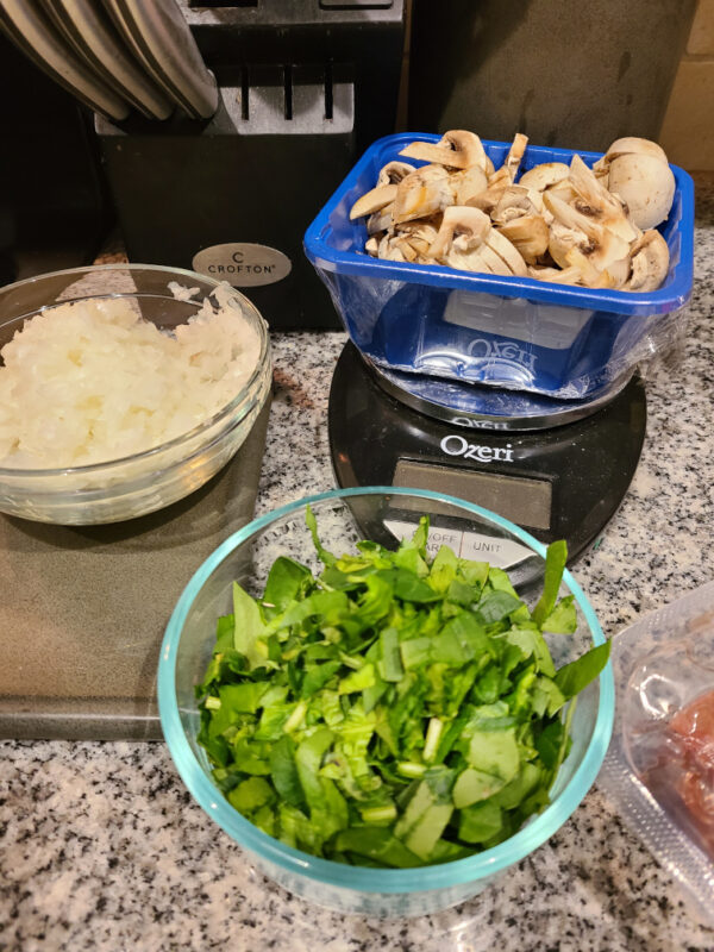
Q: For this image, determine the depth of pixel <627, 668>. Reply in plain English.
A: The camera is separated from pixel <627, 668> by 36.2 cm.
Q: The mushroom slice at <599, 201> and the glass bowl of chopped spinach at <387, 697>: distance? Reply in plain English.
A: The Euclidean distance from the mushroom slice at <599, 201> to the glass bowl of chopped spinach at <387, 697> measures 24.5 cm.
Q: What's the distance from my viewpoint to the glass bowl of chopped spinach at <387, 697>? Reply in plain English.
A: The glass bowl of chopped spinach at <387, 697> lies at roughly 29.8 cm from the camera.
Q: Given 20 cm, is the mushroom slice at <599, 201> nearer the camera than that?
A: no
Q: Let me check the distance from the blue plastic container at <494, 305> to pixel <627, 668>. Reply in plain English.
A: The direct distance between the blue plastic container at <494, 305> and pixel <627, 668> works out to 16.0 cm.
Q: how far away is the blue plastic container at <494, 305> from the camera in this shot
Reply in plain English.
A: By my estimate, the blue plastic container at <494, 305> is 39.6 cm from the camera.
Q: depth from camera for the black kitchen scale at <490, 445>
Reply in plain English.
A: The camera sees the black kitchen scale at <490, 445> at a depth of 42.3 cm.
Q: what is distance of pixel <110, 682> to the camera
Reply in plain English.
A: The range from the camera to pixel <110, 682> is 36.3 cm.
